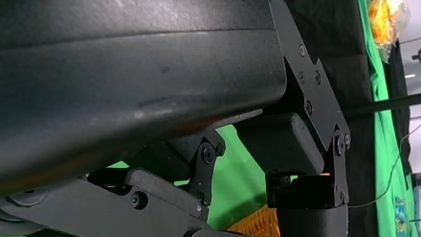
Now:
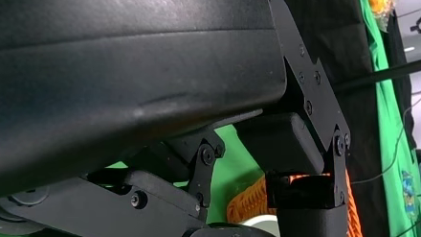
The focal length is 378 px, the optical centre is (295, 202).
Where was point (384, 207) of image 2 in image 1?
[375, 233]
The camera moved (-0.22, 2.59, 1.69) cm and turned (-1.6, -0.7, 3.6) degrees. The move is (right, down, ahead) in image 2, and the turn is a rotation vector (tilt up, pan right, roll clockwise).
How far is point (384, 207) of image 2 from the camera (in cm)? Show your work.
Match in image 1: (375, 233)
Lens distortion: small
Without the rotation = (375, 233) rotated by (1.6, 0.7, -3.6) degrees = (381, 217)
Disparity in y = 217 − 207 = 10 px
Pixels from centre = 217 − 202 = 15 px
Depth = (focal length × move down − pixels from centre × move ahead) / disparity = (378 × 2.59 − 15 × 1.69) / 10 = (979.02 − 25.35) / 10 = 953.67 / 10 = 95.4 cm
